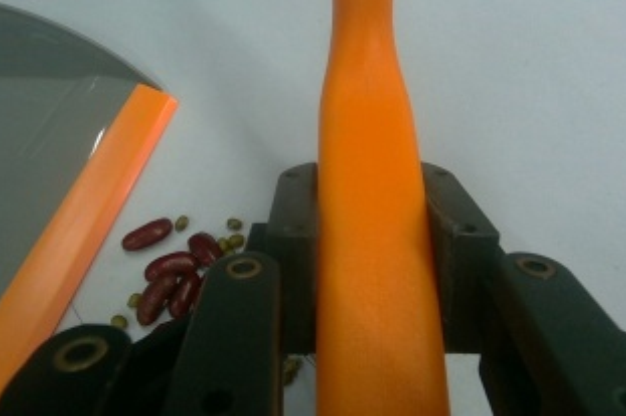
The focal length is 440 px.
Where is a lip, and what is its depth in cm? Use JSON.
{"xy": [69, 256], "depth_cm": 14.3}
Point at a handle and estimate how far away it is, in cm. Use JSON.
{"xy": [371, 183], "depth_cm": 9.0}
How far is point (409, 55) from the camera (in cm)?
20.1
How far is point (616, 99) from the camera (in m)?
0.198
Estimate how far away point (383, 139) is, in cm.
9.6
